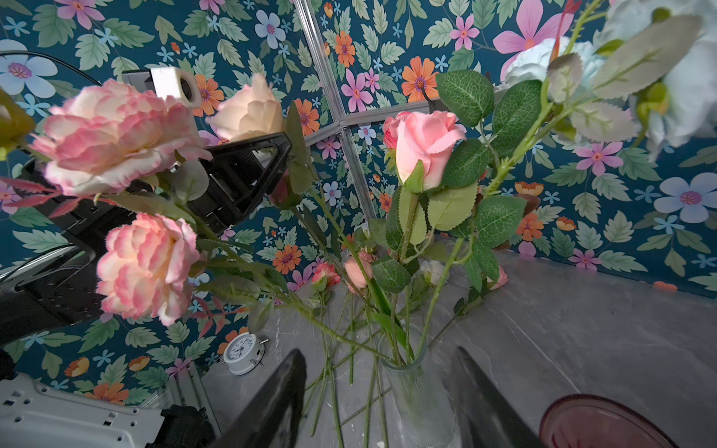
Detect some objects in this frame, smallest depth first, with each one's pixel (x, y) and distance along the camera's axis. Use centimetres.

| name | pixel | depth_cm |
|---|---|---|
| pink rose | [431, 139] | 16.9 |
| clear glass vase | [428, 420] | 37.6 |
| pink peony flower | [529, 14] | 43.5 |
| pale blue flower | [647, 195] | 45.5 |
| pale blue flower | [664, 224] | 45.8 |
| pink peony flower | [596, 156] | 47.7 |
| pink peony flower | [465, 31] | 51.6 |
| pink peony flower | [587, 260] | 57.6 |
| white round clock | [244, 352] | 62.6 |

